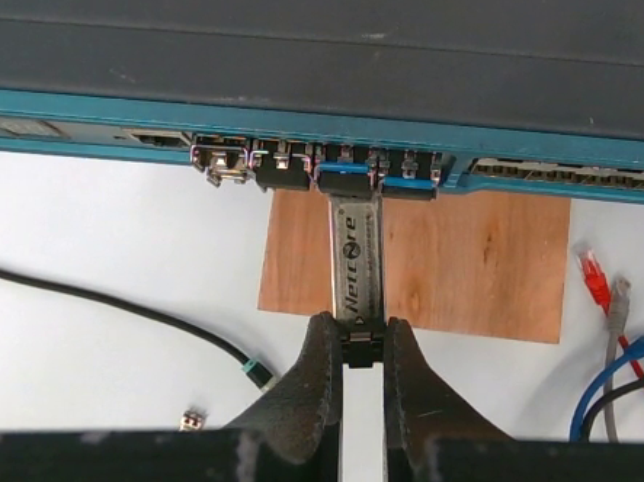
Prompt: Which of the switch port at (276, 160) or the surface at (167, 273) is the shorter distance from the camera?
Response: The closer one is the switch port at (276, 160).

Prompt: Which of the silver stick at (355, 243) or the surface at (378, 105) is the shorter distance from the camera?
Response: The closer one is the surface at (378, 105).

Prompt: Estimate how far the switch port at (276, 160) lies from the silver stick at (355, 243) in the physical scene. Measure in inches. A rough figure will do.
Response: Just about 1 in.

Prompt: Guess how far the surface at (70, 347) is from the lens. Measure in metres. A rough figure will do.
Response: Estimated at 0.44 m.

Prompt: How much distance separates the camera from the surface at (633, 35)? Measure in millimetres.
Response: Somewhere near 118 mm.

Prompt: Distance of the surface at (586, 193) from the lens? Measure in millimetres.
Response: Estimated at 150 mm.

